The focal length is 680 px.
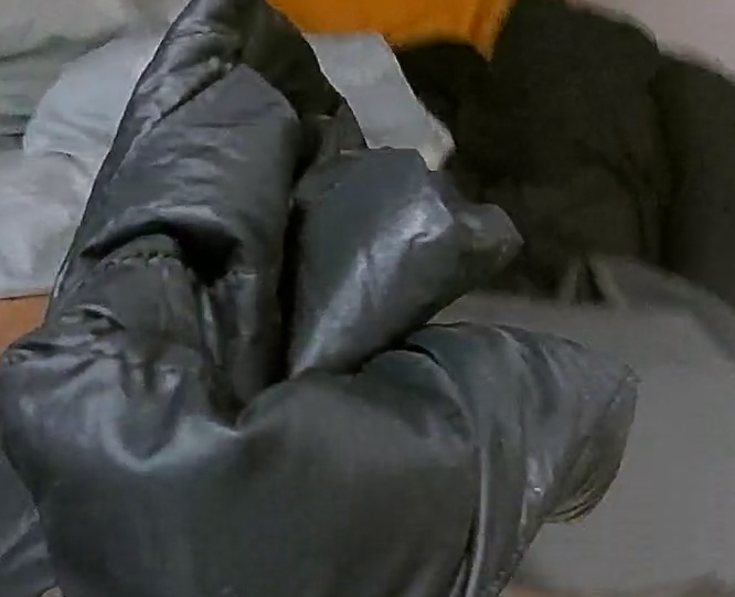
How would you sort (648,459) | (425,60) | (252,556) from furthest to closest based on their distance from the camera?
(425,60) → (648,459) → (252,556)

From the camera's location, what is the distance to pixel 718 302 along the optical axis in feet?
1.373

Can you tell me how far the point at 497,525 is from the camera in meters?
0.081

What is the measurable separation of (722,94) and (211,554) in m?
0.704

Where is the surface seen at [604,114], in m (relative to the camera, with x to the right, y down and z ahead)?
(0.222, -0.167, 0.590)

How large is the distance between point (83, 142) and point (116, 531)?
58.9 cm

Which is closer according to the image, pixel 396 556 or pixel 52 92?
pixel 396 556

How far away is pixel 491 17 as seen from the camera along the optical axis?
935 millimetres

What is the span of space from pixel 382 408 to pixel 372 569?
0.061 feet

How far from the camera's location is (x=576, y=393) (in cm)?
9.7

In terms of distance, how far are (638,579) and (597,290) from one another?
21.1 cm

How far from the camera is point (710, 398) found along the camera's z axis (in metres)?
0.321

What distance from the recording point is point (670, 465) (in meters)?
0.283

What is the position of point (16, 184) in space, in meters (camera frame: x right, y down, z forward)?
(-0.289, -0.096, 0.509)

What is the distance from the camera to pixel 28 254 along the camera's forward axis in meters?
0.490

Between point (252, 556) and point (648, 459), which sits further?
point (648, 459)

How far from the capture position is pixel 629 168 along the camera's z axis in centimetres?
57.5

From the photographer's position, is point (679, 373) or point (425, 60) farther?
point (425, 60)

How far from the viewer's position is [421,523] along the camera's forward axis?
7.4cm

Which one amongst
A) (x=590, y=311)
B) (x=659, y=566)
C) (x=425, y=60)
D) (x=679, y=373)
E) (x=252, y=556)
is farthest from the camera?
(x=425, y=60)

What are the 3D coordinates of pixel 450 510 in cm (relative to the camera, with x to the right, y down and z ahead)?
(1.0, 2.4, 7.7)

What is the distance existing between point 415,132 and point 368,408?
2.353 feet

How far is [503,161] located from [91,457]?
61.3cm
